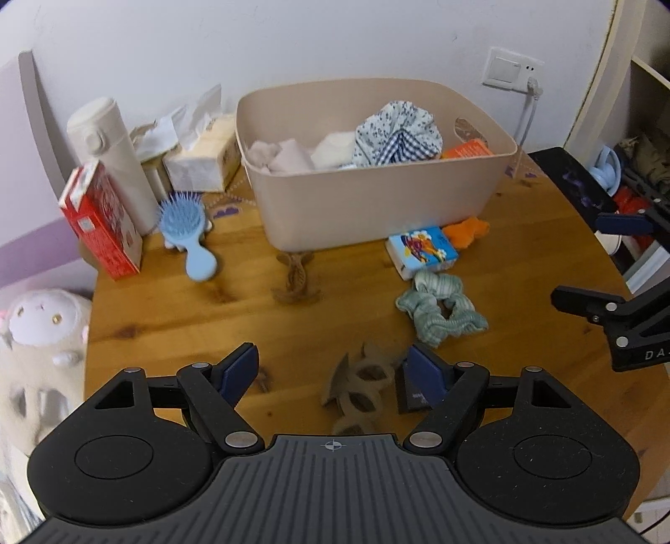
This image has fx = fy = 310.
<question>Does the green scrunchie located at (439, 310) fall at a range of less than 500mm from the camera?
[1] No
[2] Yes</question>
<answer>2</answer>
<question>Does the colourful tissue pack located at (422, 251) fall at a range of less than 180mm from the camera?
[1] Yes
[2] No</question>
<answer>2</answer>
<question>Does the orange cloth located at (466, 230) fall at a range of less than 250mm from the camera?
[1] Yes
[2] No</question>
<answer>2</answer>
